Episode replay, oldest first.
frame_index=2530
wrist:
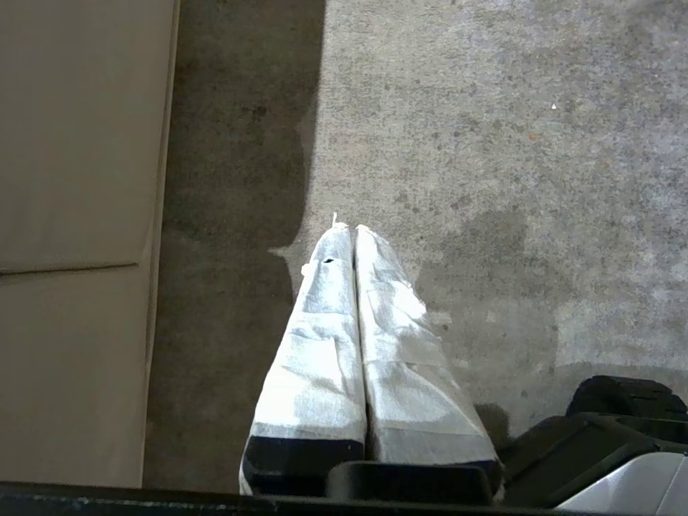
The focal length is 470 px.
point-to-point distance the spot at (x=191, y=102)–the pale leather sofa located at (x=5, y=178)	40.8 cm
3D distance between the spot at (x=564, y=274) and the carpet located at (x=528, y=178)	12.3 cm
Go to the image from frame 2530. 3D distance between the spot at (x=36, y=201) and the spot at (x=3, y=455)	12.0 cm
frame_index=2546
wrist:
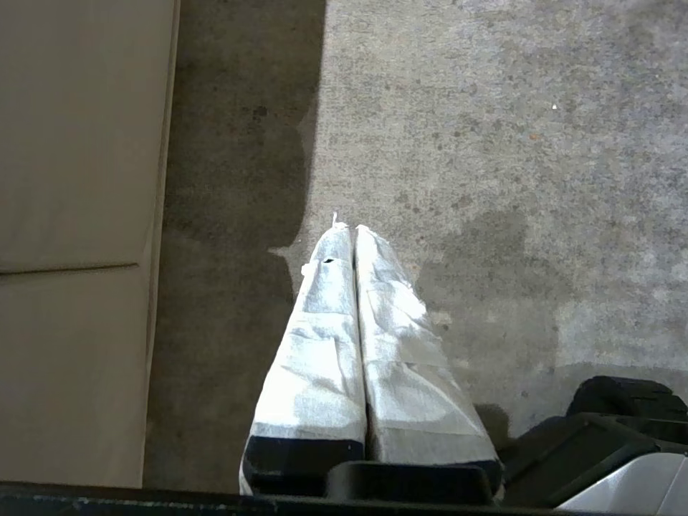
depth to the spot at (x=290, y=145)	56.4 cm
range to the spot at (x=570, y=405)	58.2 cm
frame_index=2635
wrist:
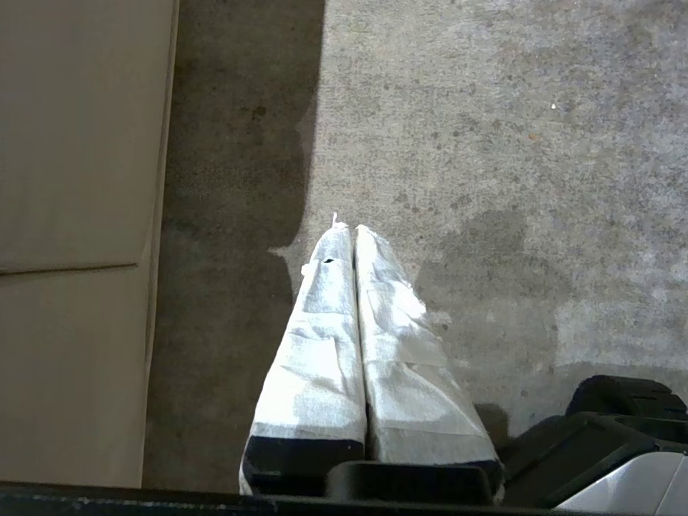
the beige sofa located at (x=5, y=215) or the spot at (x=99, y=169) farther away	the spot at (x=99, y=169)
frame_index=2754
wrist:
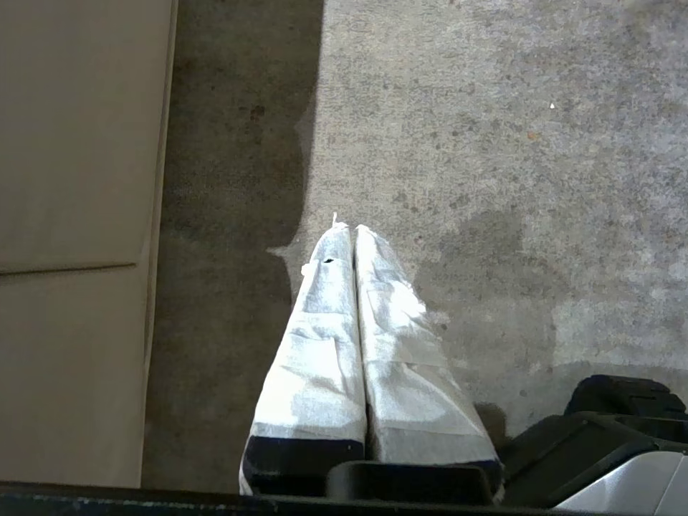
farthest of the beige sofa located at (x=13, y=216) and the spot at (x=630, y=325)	the spot at (x=630, y=325)
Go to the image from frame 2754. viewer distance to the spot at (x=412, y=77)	57.1 cm
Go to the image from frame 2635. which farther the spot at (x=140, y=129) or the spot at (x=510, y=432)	the spot at (x=510, y=432)
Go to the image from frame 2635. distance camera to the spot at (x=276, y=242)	56.3 cm
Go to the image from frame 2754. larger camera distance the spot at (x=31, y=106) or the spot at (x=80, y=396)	the spot at (x=80, y=396)
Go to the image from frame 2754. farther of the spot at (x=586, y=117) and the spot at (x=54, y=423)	the spot at (x=586, y=117)
